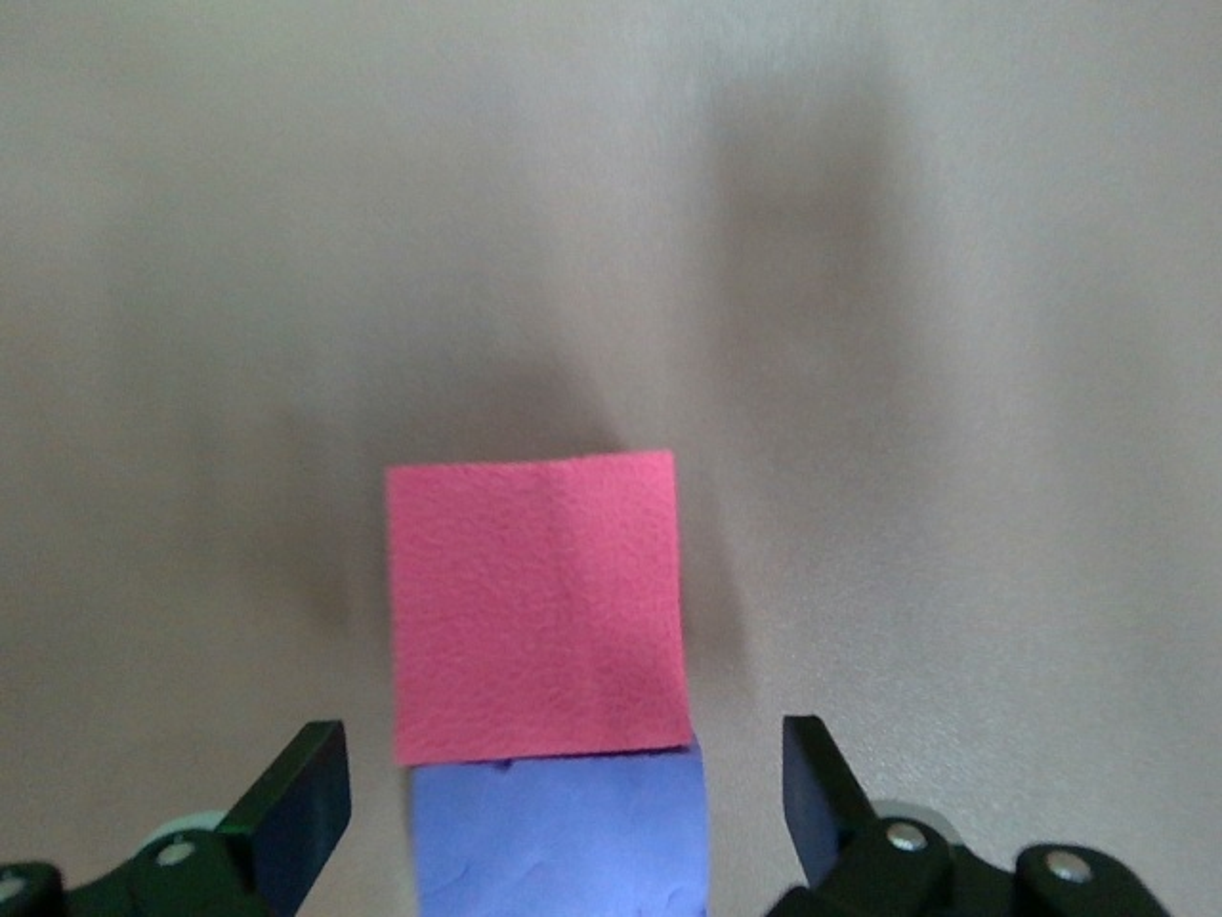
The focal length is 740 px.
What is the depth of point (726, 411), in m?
0.212
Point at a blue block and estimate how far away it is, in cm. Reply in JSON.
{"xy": [600, 835], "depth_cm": 13.8}
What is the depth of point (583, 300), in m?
0.218
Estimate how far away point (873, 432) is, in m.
0.210
